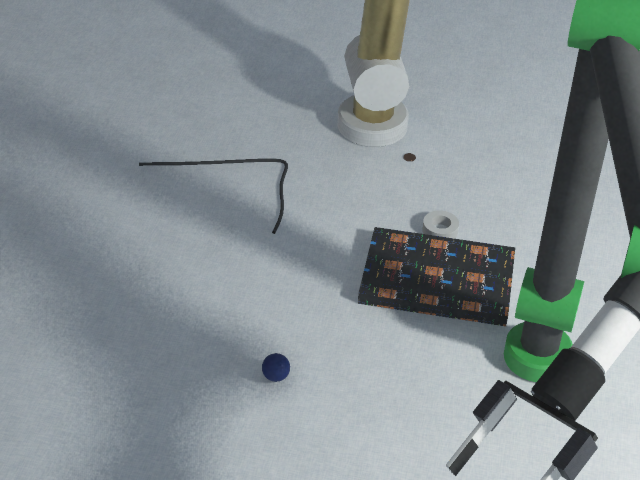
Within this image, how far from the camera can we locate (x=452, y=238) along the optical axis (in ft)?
6.096

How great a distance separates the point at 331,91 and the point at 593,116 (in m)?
0.871

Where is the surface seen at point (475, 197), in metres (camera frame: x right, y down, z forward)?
(0.259, -0.071, 1.970)

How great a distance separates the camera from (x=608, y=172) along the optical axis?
202.9 centimetres

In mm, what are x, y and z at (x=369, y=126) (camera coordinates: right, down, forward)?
(86, -197, 2051)

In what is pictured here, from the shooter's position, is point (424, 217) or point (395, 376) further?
point (424, 217)

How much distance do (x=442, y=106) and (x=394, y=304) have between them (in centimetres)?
53.5

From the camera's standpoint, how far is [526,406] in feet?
5.369

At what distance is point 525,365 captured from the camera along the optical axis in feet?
5.419

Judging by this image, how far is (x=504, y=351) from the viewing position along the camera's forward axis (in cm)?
169.6

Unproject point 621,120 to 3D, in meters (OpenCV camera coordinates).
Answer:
(0.328, -0.130, 1.287)

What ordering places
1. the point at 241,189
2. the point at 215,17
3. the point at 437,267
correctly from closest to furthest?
the point at 437,267 → the point at 241,189 → the point at 215,17

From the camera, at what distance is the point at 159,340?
67.38 inches

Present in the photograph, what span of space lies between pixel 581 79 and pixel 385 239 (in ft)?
1.844

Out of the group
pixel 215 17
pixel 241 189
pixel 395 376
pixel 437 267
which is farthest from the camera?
pixel 215 17

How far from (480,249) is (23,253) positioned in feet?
2.333

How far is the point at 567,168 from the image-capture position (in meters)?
1.442

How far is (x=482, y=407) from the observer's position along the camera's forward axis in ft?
4.126

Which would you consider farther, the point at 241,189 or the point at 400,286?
the point at 241,189

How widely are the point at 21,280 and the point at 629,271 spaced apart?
94.9 centimetres

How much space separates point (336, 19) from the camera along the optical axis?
237.5cm

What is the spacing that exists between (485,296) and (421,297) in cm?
9.6
